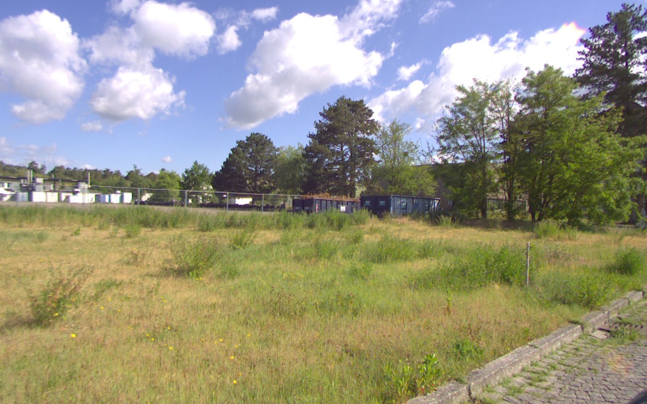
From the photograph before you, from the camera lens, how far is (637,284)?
8391mm

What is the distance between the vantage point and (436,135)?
107ft

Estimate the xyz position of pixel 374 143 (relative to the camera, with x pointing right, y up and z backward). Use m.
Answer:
(8.00, 8.89, -67.12)

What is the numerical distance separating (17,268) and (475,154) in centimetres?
2555

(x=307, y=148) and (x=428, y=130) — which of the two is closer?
(x=428, y=130)

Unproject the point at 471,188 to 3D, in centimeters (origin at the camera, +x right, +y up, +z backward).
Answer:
(986, 88, -2902)

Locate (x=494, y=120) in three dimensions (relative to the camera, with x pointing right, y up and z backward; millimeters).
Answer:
(11269, 5166, -28886)

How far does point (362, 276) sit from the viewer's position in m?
7.70

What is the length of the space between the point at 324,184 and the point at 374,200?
3762cm

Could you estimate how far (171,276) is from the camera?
24.5 feet

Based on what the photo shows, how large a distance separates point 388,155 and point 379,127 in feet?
45.5

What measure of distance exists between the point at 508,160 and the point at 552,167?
12.5ft

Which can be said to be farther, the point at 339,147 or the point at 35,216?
the point at 339,147

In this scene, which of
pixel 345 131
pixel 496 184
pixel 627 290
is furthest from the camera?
pixel 345 131

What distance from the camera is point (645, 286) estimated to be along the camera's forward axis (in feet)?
27.8

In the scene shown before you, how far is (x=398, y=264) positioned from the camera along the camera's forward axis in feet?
31.2

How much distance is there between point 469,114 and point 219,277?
26209mm

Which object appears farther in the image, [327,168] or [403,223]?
[327,168]

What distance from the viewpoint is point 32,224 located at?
17.0m

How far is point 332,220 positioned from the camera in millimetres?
21038

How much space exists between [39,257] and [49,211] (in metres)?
14.0

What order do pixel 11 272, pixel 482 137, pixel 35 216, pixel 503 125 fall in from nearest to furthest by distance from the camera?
pixel 11 272, pixel 35 216, pixel 503 125, pixel 482 137

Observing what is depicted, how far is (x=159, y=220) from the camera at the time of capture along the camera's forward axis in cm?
1735
